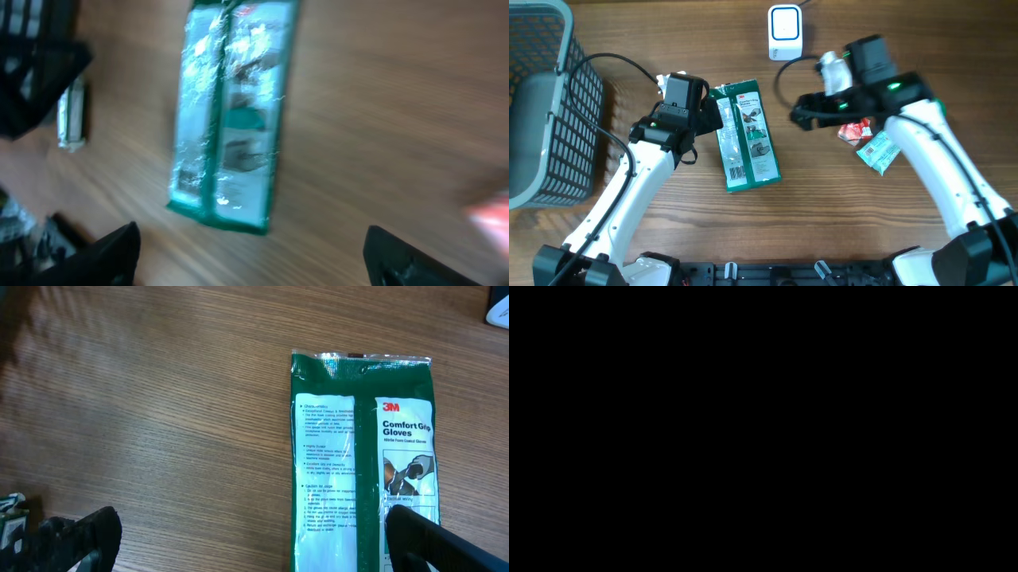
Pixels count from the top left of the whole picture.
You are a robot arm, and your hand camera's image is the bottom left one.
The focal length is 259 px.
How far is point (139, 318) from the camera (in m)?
0.243
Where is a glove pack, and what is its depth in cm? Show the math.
Location: (362, 469)
Edges: (292, 461), (436, 461)
Size in pixels = 436 - 292 = 144 px
Real size ≈ 13.0 cm
Depth = focal length * real size / size in pixels = 259 * 13.0 / 144 = 23.4 cm
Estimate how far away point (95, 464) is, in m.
0.225
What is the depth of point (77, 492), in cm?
22.1
